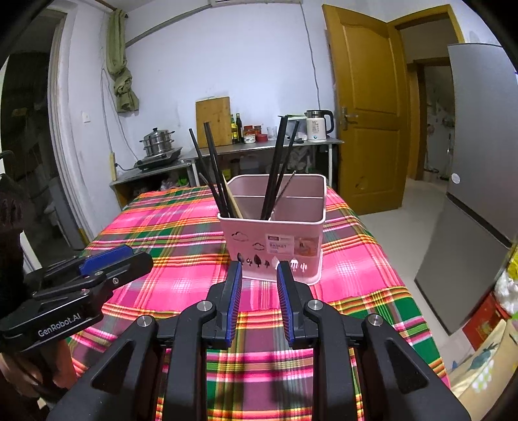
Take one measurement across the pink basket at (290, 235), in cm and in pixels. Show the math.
True size ≈ 13.6 cm
Edge pixels: (221, 222), (322, 230)
Size in the image = √((322 − 221)² + (230 − 222)²) = 101 px
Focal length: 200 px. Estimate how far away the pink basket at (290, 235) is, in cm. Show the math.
Depth = focal length × true size / size in the image = 200 × 13.6 / 101 = 26.9 cm
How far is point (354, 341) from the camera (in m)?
0.063
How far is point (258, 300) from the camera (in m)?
0.269
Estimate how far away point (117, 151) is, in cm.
133.1
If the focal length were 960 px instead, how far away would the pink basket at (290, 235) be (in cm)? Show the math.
Depth = focal length × true size / size in the image = 960 × 13.6 / 101 = 129.3 cm
